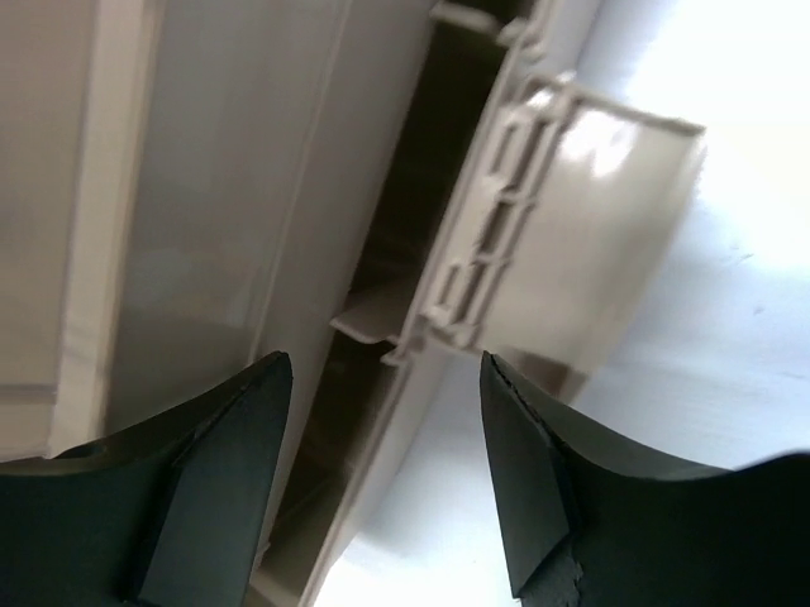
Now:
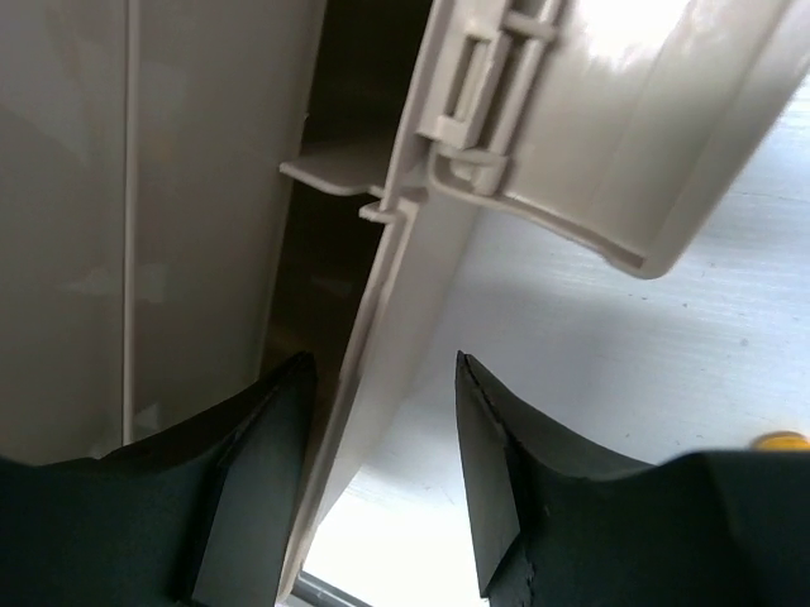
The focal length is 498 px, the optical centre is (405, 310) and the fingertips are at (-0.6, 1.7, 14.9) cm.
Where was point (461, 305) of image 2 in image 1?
[431, 428]
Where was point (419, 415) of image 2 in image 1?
[403, 497]
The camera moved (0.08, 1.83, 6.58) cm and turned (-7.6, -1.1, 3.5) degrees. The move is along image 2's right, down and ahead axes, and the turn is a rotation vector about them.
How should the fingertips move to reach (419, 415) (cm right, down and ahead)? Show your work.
Same point in image 1: (403, 497)
Lens distortion: small
Without the rotation = (403, 497) rotated by (7.6, 1.1, -3.5) degrees = (421, 424)
Disparity in y = 424 - 415 = 9 px, too small to triangulate
Depth ≈ 25.6 cm
Right of the camera = (x - centre x) * depth / focal length = (419 - 405) * 25.6 / 498 = 0.7 cm
Down from the camera = (y - centre y) * depth / focal length = (415 - 310) * 25.6 / 498 = 5.4 cm
From the fingertips = (right, down, depth) - fingertips = (0.7, 5.4, 25.6) - (-0.6, 1.7, 14.9) = (1.3, 3.7, 10.7) cm
If I closed now, would that point be between the fingertips? no
